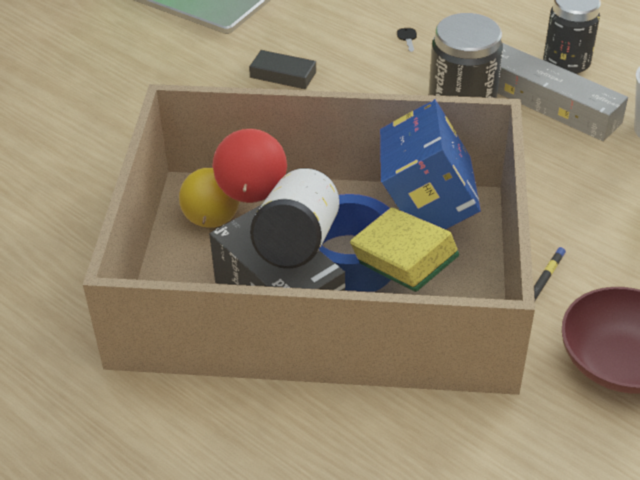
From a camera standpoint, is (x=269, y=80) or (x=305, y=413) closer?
(x=305, y=413)

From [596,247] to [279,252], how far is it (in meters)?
0.38

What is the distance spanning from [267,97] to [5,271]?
33.4cm

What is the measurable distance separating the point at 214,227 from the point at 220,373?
0.21 meters

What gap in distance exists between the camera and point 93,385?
1050mm

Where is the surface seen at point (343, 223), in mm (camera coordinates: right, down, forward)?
(25, -18, 1174)

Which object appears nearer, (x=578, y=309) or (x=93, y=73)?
(x=578, y=309)

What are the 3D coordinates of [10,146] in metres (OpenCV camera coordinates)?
(-0.369, -0.112, 1.309)

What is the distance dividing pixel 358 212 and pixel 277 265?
188mm

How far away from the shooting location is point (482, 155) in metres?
1.21

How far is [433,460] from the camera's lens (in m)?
0.98

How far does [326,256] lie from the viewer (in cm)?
106.3

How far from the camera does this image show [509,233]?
1108 millimetres

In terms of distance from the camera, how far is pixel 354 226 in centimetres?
117.7

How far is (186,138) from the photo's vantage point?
122.9 centimetres

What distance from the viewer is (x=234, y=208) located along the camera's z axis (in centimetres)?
117.4

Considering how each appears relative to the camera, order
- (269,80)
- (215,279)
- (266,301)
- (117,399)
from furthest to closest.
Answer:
1. (269,80)
2. (215,279)
3. (117,399)
4. (266,301)
